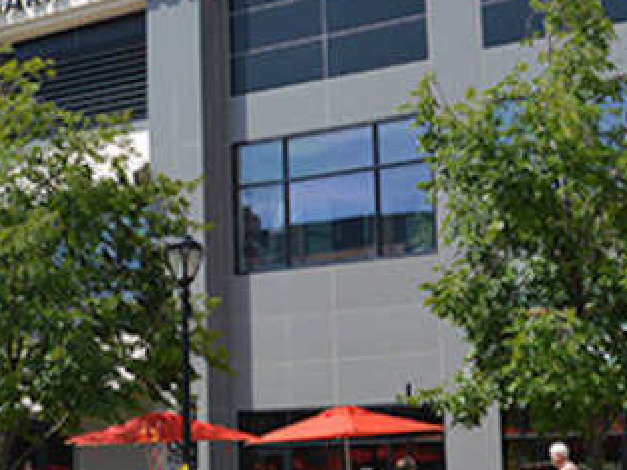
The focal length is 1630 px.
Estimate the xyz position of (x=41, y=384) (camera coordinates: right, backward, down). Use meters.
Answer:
(-3.52, -21.12, 1.95)

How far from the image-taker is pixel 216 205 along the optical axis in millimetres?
31072

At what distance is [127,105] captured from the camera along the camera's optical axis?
32818 mm

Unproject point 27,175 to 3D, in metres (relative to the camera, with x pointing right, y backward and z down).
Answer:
(-3.88, -21.96, -0.79)

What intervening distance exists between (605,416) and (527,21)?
11.3 metres

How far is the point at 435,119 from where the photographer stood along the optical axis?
17780 mm

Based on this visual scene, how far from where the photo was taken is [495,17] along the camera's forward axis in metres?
28.5

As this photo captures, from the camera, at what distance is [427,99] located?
58.4 feet

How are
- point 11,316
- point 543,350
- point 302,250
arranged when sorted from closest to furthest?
point 543,350
point 11,316
point 302,250

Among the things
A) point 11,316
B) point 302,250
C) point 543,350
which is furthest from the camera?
point 302,250

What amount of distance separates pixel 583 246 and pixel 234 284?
1428 centimetres

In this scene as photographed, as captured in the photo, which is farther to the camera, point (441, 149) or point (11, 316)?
point (11, 316)

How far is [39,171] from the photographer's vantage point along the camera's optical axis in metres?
22.1

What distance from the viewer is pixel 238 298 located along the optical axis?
30975 mm

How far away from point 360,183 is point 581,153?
13.0 m

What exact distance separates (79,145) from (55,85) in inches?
483

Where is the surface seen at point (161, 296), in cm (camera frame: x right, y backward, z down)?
(-211, -2273, 85)

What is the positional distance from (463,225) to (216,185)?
13.8 m

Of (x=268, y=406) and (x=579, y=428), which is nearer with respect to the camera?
(x=579, y=428)

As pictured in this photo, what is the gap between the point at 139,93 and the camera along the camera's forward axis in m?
32.7

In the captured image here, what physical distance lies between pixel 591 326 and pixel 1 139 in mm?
9181

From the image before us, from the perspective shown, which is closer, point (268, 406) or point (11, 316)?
point (11, 316)

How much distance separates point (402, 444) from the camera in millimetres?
29389
